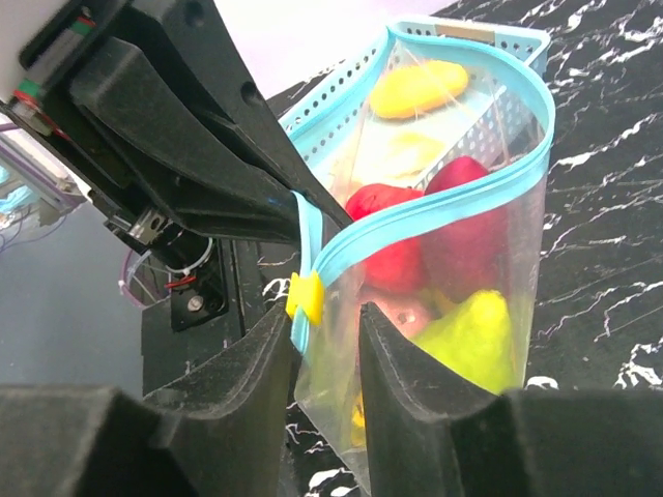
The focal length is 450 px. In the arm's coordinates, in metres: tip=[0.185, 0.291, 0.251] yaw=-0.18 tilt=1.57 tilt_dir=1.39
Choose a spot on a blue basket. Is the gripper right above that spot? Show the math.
Blue basket: pixel (520, 40)
Going straight down, the gripper lands at: (324, 310)
Gap right in the picture: about 0.158 m
Gap up in the picture: about 0.366 m
Picture right, in the arm's axes = (cos(yaw), sin(yaw)) = (cos(-0.18), sin(-0.18)) = (0.984, -0.179)
Picture up, in the arm's axes = (-sin(yaw), cos(yaw)) = (0.179, 0.984)
Move = gap right * picture right + gap up * picture up = 0.158 * (0.984, -0.179) + 0.366 * (0.179, 0.984) = (0.221, 0.332) m
Goal = tip + move = (0.185, 0.291) + (0.221, 0.332) = (0.406, 0.623) m
Distance to move = sqrt(0.221^2 + 0.332^2) = 0.399 m
Lined up (within 0.02 m)? 0.399 >= 0.02, so no
